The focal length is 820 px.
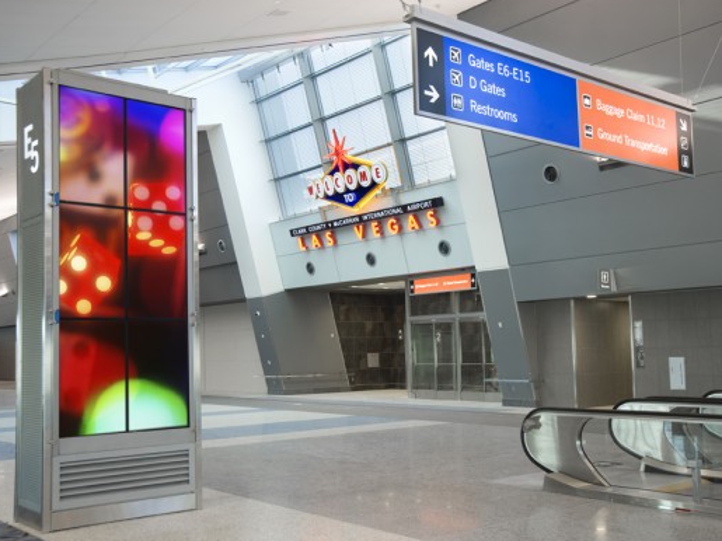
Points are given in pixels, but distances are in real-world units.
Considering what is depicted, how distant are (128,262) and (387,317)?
2241 cm

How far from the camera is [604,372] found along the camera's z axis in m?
19.6

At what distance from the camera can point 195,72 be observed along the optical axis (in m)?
24.1

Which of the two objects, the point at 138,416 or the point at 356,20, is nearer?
the point at 138,416

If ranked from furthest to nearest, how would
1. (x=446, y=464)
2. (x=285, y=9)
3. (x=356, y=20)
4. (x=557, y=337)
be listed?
(x=557, y=337), (x=356, y=20), (x=285, y=9), (x=446, y=464)

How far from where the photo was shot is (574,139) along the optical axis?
858 centimetres

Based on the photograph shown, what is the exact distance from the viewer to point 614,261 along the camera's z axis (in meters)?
16.3

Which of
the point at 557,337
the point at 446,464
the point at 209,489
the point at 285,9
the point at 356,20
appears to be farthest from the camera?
the point at 557,337

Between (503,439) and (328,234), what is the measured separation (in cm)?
1240

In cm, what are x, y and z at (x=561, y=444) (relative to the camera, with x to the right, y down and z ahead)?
(198, 173, 806)

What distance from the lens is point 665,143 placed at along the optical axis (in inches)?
384

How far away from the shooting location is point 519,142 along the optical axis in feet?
56.3

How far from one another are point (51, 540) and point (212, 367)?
24.6 m

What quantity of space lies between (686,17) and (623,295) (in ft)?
20.6

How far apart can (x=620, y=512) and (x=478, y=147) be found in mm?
11911

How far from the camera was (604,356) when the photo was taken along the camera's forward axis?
64.4 ft

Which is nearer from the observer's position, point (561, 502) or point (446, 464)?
point (561, 502)

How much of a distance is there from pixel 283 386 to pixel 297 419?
980 cm

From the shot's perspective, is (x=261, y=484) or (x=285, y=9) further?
(x=285, y=9)

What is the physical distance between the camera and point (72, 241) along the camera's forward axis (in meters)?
7.00

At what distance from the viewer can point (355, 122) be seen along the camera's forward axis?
23.0 metres

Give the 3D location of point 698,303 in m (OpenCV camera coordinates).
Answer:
(6.83, 0.67, 16.41)

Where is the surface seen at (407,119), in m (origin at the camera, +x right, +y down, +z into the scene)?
(1.22, -3.96, 21.54)
